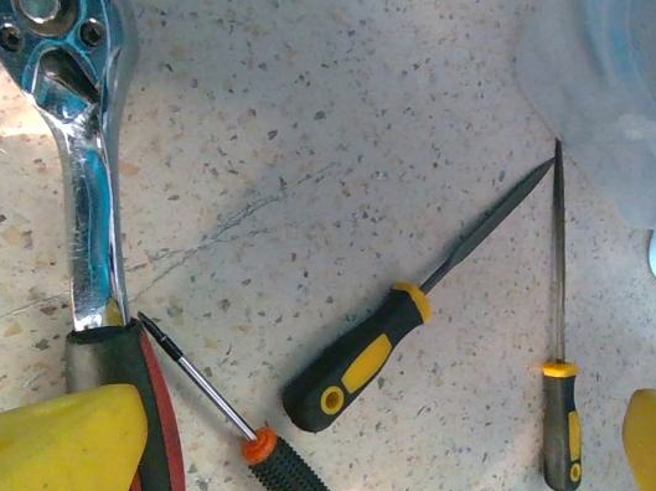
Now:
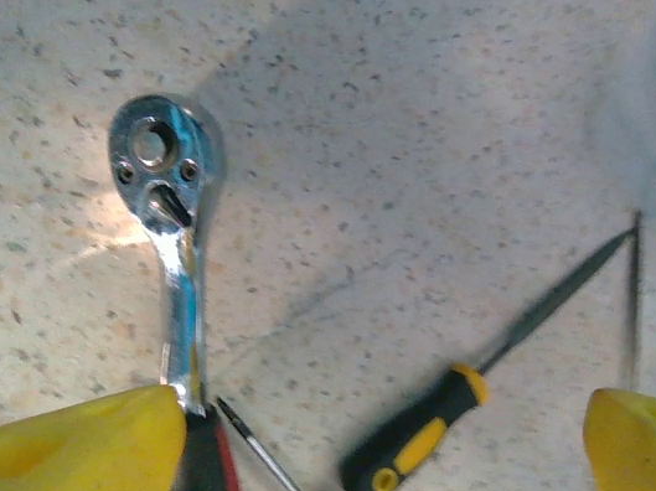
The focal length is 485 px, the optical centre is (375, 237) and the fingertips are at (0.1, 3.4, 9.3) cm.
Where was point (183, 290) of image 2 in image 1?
[92, 182]
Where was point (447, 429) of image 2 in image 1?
[392, 349]
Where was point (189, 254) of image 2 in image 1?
[97, 136]
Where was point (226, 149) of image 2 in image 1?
[137, 34]
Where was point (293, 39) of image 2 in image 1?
out of view
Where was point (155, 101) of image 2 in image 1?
out of view
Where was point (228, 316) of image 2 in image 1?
[148, 226]
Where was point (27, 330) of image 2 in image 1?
out of view
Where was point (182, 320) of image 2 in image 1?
[93, 217]
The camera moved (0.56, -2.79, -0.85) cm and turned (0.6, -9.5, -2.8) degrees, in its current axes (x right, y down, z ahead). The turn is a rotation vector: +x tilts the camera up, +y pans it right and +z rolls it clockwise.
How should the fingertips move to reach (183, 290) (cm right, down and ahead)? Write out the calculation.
Same point in image 1: (92, 182)
Lens distortion: small
With the camera's turn undone = (92, 182) rotated by (-0.6, 9.5, 2.8) degrees = (194, 180)
Parallax in y = 180 − 290 = -110 px
Pixels from centre = 180 − 237 = -57 px
Depth = (focal length × move down − pixels from centre × move ahead) / parallax = (485 × (-2.79) − (-57) × (-0.85)) / (-110) = (-1353.15 − 48.45) / (-110) = -1401.6 / (-110) = 12.7 cm
Right of the camera = (x − centre x) × depth / focal length = (183 − 375) × 12.7 / 485 = -5.0 cm
Down from the camera = (y − centre y) × depth / focal length = (290 − 237) × 12.7 / 485 = 1.4 cm
From the fingertips = (right, down, depth) − fingertips = (-5.0, 1.4, 12.7) − (0.1, 3.4, 9.3) = (-5.1, -2.0, 3.4) cm
Would the fingertips close on that exact spot? no
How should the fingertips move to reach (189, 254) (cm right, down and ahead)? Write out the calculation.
Same point in image 1: (97, 136)
Lens distortion: small
With the camera's turn undone = (97, 136) rotated by (-0.6, 9.5, 2.8) degrees = (200, 138)
Parallax in y = 138 − 254 = -116 px
Pixels from centre = 138 − 237 = -99 px
Depth = (focal length × move down − pixels from centre × move ahead) / parallax = (485 × (-2.79) − (-99) × (-0.85)) / (-116) = (-1353.15 − 84.15) / (-116) = -1437.3 / (-116) = 12.4 cm
Right of the camera = (x − centre x) × depth / focal length = (189 − 375) × 12.4 / 485 = -4.8 cm
Down from the camera = (y − centre y) × depth / focal length = (254 − 237) × 12.4 / 485 = 0.4 cm
From the fingertips = (right, down, depth) − fingertips = (-4.8, 0.4, 12.4) − (0.1, 3.4, 9.3) = (-4.9, -3.0, 3.1) cm
Would the fingertips close on that exact spot? no
